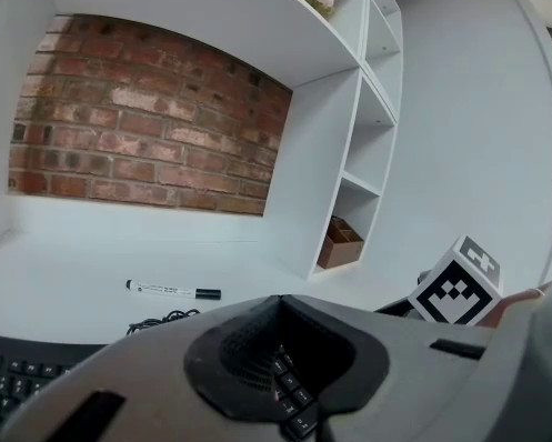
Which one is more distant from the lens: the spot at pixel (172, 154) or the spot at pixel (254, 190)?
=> The spot at pixel (254, 190) sits farther back.
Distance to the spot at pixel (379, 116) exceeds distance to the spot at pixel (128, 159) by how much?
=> by 9.5 centimetres
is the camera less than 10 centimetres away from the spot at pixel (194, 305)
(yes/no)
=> No
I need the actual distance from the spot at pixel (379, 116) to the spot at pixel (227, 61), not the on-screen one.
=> approx 49.3 centimetres
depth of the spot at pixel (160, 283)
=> It's 23.6 centimetres away.
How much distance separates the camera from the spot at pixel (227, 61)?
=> 36.7 centimetres.
